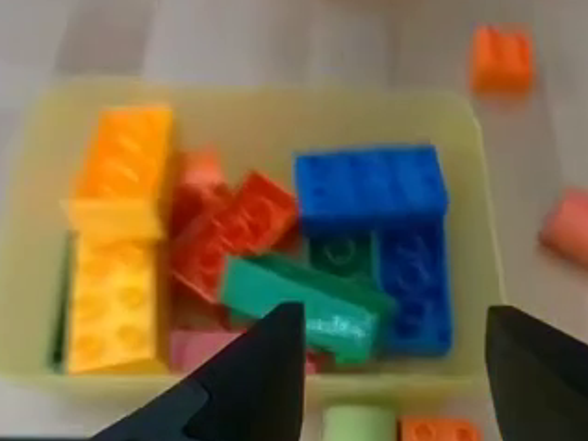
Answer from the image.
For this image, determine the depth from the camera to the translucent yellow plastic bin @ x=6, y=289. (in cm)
22.5
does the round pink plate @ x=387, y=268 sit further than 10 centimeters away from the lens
No round pink plate in this image.
